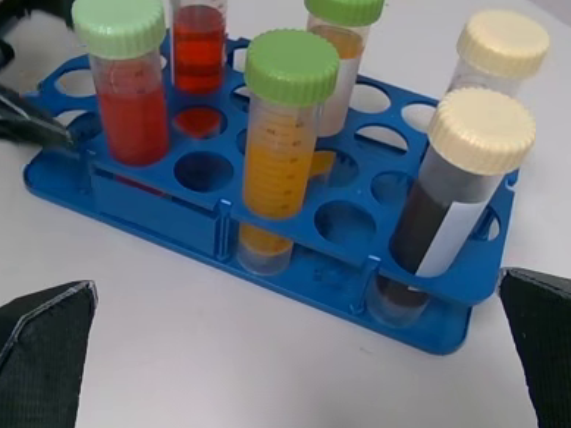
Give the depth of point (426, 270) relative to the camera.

About 0.247 m

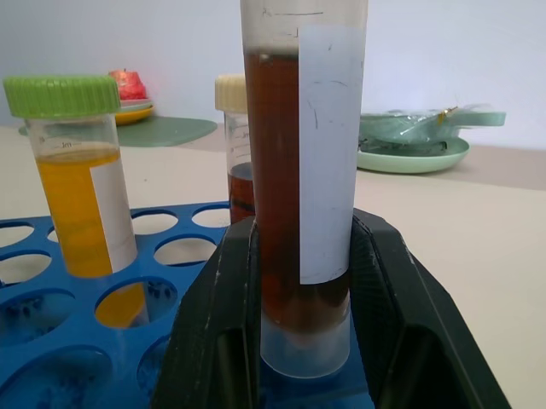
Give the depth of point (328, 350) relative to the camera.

About 0.095 m

